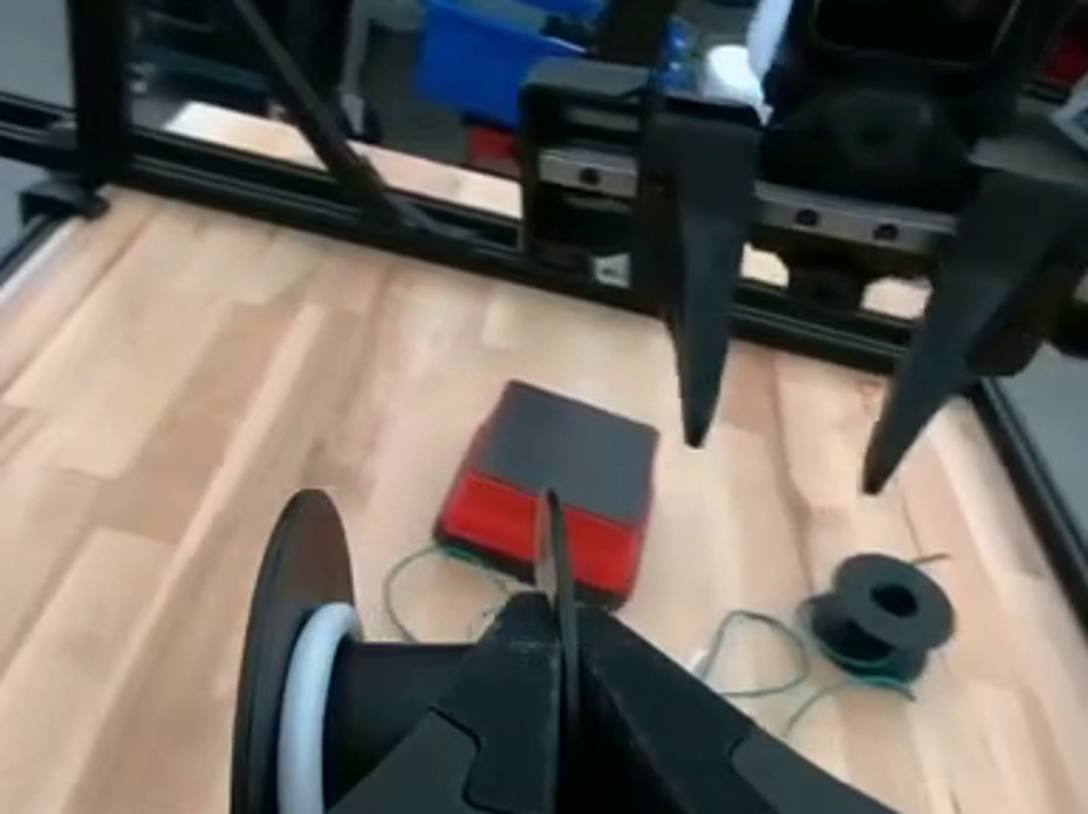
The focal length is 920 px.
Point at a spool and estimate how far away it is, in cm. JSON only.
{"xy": [883, 617], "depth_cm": 48.8}
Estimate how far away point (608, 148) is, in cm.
25.4
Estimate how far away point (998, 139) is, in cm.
22.5
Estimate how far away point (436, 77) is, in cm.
203.3
